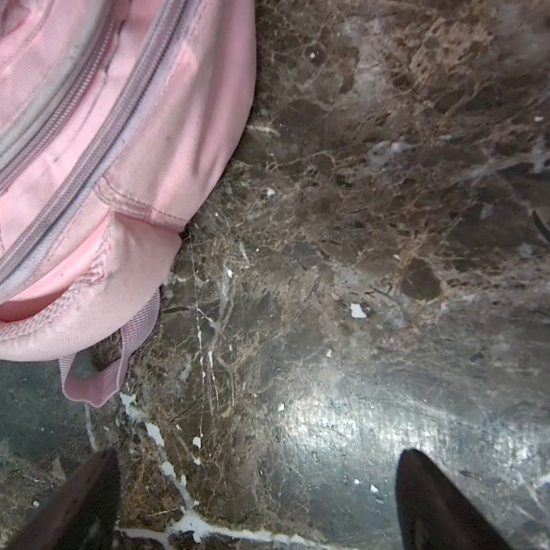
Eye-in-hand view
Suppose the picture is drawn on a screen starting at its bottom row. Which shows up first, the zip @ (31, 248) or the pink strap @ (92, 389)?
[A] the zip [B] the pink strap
B
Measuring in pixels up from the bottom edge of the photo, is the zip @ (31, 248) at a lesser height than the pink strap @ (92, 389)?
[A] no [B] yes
A
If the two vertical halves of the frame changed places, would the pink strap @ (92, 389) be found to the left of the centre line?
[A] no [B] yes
A
